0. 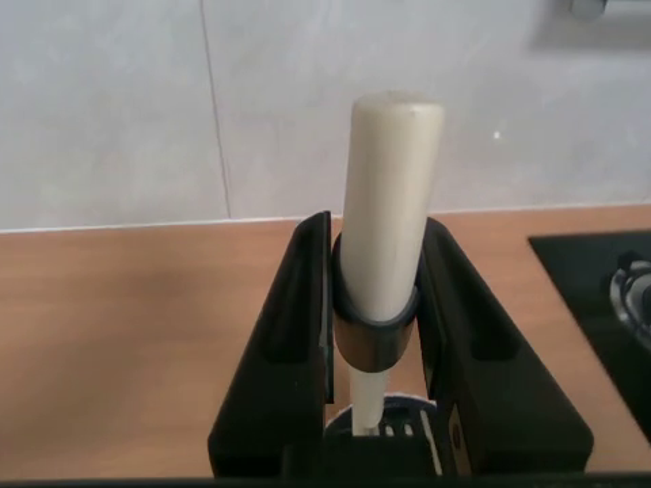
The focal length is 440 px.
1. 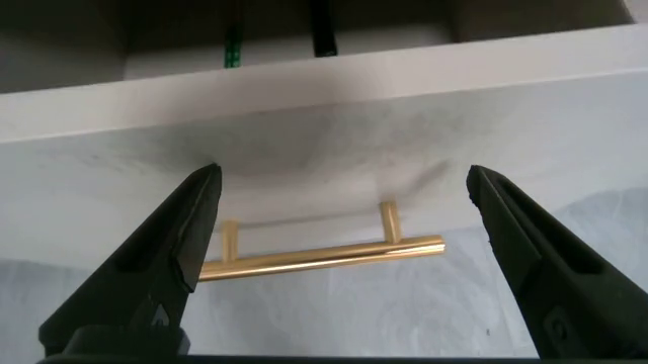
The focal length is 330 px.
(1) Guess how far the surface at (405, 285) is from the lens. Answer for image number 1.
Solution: Approximately 25.3 inches.
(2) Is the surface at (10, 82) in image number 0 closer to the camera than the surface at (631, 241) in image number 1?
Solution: Yes.
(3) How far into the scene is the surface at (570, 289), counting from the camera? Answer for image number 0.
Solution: Approximately 24.9 inches.
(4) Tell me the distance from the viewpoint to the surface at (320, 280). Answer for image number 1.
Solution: Approximately 25.8 inches.
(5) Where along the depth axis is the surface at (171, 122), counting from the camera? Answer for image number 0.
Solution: Approximately 23.9 inches.
